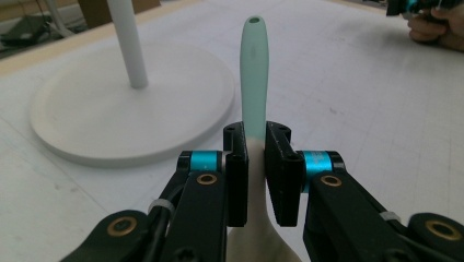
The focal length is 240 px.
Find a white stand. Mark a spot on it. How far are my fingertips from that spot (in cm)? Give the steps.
Where the fingertips would meet: at (252, 146), depth ~ 11.4 cm
White stand: at (109, 124), depth ~ 21.8 cm
Forward = object depth - fingertip depth = 21.8 - 11.4 = 10.4 cm
Right of the fingertips ~ -12.2 cm
Down from the fingertips ~ -1.3 cm
Total distance = sqrt(forward**2 + right**2 + down**2) = sqrt(10.4**2 + (-12.2)**2 + (-1.3)**2) = 16.1 cm
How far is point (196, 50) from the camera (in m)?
0.321
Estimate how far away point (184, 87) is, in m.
0.263
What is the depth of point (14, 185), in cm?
18.3
